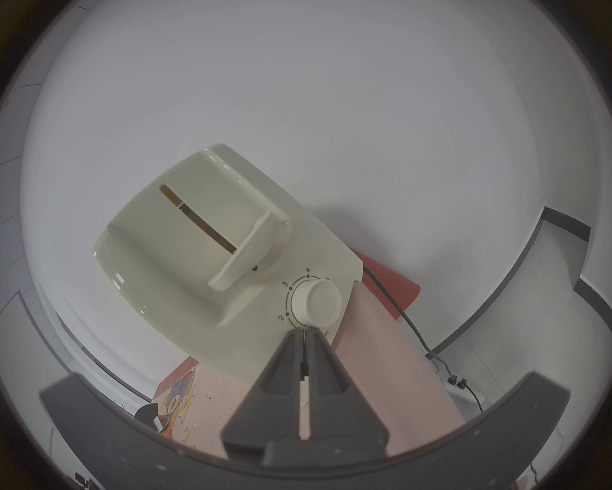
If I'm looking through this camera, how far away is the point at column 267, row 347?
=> 0.081 m
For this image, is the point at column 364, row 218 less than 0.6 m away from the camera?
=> yes
